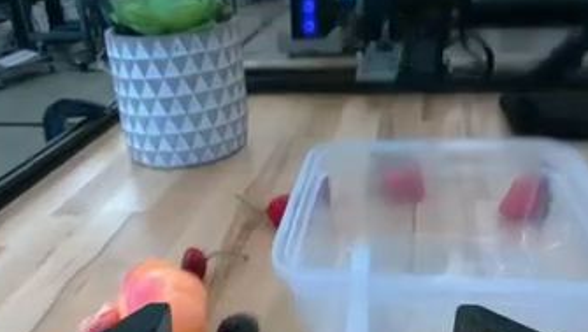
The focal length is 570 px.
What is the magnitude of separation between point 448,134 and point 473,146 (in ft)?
0.619

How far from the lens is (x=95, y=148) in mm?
634

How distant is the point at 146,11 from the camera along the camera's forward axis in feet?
1.842

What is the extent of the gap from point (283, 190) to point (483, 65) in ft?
1.218

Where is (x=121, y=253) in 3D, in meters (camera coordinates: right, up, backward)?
(-0.131, -0.066, -0.420)

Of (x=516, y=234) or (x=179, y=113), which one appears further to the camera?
(x=179, y=113)

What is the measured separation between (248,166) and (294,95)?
0.205 meters

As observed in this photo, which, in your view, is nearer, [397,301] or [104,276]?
[397,301]

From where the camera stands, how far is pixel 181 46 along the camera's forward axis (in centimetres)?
54.6

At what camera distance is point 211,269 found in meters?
0.392

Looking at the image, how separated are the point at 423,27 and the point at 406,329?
558 millimetres

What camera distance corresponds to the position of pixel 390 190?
15.69 inches

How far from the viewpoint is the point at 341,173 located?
1.244 ft

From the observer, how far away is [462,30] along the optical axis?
801 mm

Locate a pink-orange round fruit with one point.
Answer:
[157,297]

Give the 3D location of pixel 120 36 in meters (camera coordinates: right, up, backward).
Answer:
(-0.170, 0.125, -0.560)

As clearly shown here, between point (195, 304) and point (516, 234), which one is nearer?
point (195, 304)

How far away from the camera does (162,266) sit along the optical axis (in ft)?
1.087
